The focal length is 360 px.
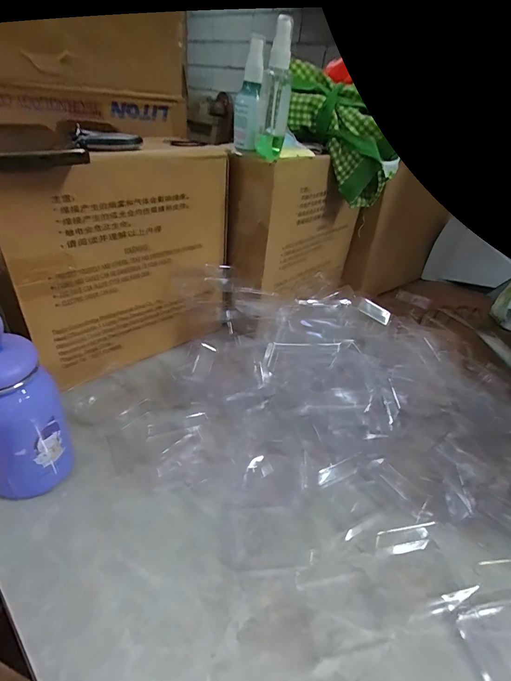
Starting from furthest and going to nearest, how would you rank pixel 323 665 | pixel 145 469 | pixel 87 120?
pixel 87 120 > pixel 145 469 > pixel 323 665

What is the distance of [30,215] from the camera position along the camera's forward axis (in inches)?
14.03

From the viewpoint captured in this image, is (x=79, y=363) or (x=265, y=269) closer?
(x=79, y=363)

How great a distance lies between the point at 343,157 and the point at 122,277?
0.358 meters

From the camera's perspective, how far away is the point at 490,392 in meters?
0.527

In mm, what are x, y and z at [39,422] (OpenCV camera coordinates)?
(-185, 70, 309)

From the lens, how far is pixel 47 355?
1.423 feet

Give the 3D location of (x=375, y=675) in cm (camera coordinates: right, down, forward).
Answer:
(8.8, 24.6, 26.4)

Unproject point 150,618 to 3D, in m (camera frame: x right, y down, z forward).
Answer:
(-0.082, 0.216, 0.280)

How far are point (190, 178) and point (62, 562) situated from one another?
424 mm

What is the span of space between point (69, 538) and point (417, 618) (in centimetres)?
30.7

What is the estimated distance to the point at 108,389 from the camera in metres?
0.474

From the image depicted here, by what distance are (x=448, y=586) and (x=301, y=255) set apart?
0.467 meters

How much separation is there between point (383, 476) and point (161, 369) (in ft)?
1.040

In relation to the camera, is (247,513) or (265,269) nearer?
(247,513)

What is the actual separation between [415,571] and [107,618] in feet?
0.866

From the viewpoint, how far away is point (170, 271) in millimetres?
497

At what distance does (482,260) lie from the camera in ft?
2.796

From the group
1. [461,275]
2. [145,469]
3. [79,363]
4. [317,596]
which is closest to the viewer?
[317,596]

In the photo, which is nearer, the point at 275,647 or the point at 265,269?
the point at 275,647

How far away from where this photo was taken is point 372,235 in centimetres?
68.9

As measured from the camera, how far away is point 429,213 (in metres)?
0.769

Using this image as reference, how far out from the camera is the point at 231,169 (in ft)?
1.578
